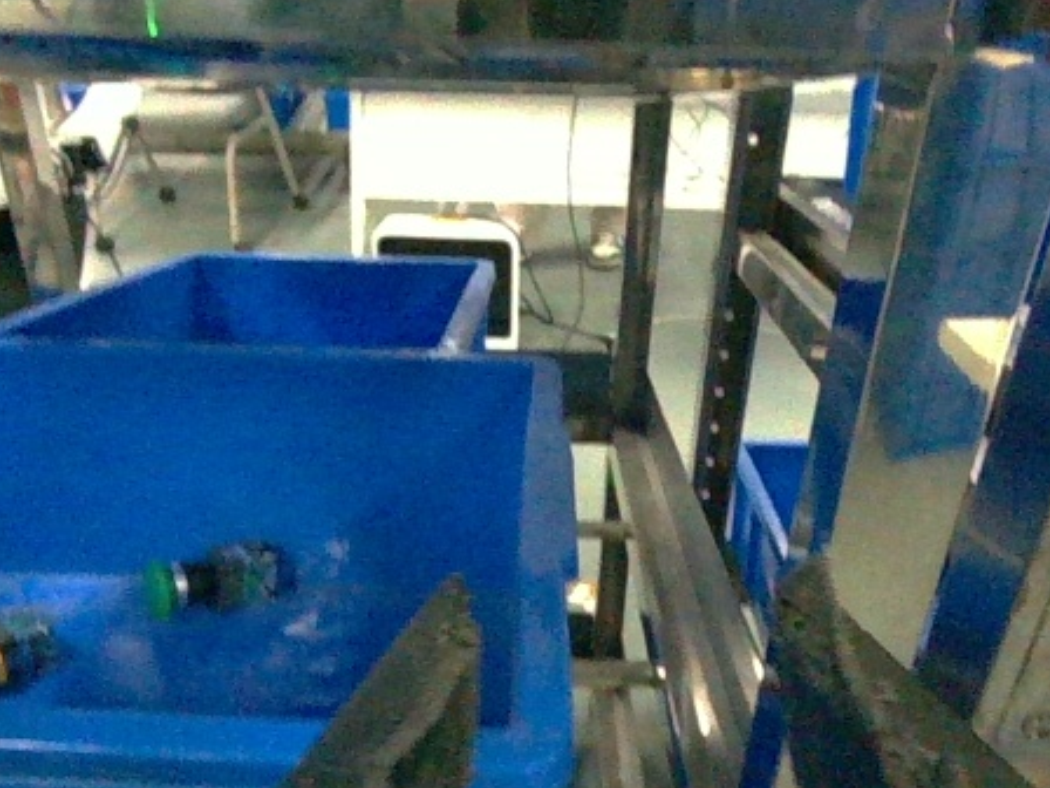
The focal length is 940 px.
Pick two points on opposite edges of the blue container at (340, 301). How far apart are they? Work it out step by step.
True size ≈ 34.9 cm
Edges: (81, 294), (487, 306)
Apparent size = √((487 - 81)² + (306 - 294)²) = 406 px
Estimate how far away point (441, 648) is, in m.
0.087
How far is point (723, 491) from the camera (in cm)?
106.6
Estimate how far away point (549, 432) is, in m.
0.484
